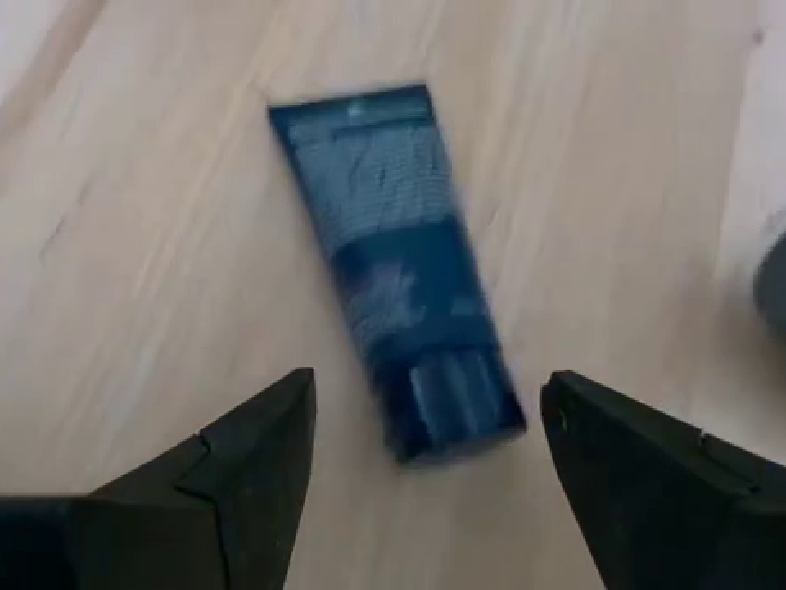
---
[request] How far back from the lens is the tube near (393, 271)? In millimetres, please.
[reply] 111 millimetres
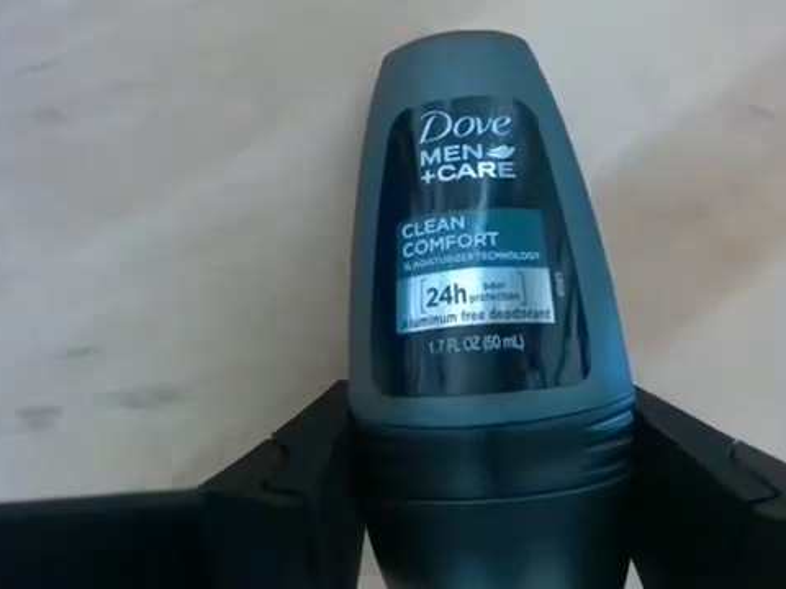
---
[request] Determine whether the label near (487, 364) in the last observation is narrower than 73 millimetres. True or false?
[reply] true
